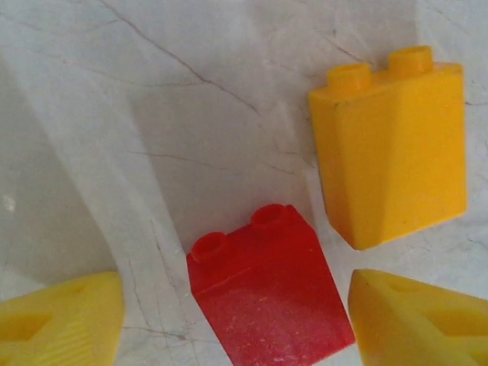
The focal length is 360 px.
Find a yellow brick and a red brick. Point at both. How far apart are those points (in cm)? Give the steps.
Yellow brick: pixel (393, 152), depth ≈ 8.0 cm
Red brick: pixel (265, 295), depth ≈ 8.3 cm
Gap across the image ≈ 4.4 cm
Depth gap = 8.3 − 8.0 = 0.3 cm
Straight-line distance = √(gap across the image² + depth gap²) = √(4.4² + 0.3²) = 4.4 cm
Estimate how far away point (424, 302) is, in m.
0.07
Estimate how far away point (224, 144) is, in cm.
8.7
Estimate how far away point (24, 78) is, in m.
0.07
